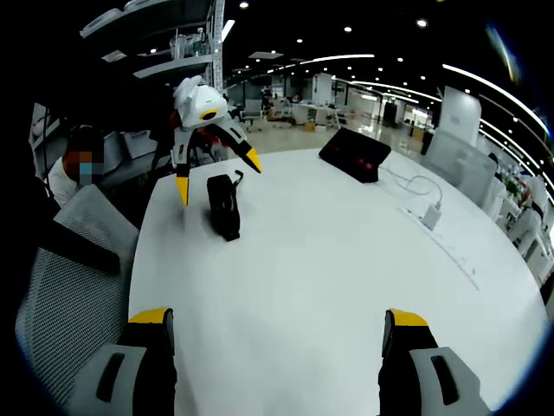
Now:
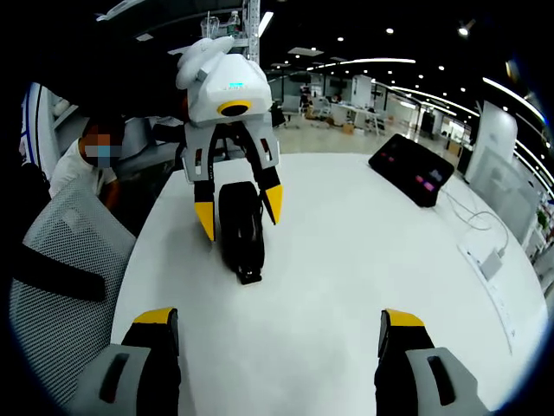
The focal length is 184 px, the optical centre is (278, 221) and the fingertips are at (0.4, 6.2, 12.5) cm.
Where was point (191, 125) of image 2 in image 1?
[181, 129]
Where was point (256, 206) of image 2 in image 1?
[232, 189]
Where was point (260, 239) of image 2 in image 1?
[236, 211]
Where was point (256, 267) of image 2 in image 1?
[235, 230]
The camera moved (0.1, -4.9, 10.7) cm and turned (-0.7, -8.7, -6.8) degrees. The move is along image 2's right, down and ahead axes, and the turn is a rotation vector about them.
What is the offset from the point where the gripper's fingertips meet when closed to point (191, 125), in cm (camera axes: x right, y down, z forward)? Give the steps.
Same point in image 1: (181, 129)
Lens distortion: too large to triangulate
Depth ≈ 15.2 cm
Right of the camera ≈ -8.8 cm
Down from the camera ≈ -9.7 cm
From the fingertips = (right, down, depth) - fingertips = (-8.8, -9.7, 15.2) - (0.4, 6.2, 12.5) = (-9.2, -15.9, 2.7) cm
Is that point where the fingertips would close? no
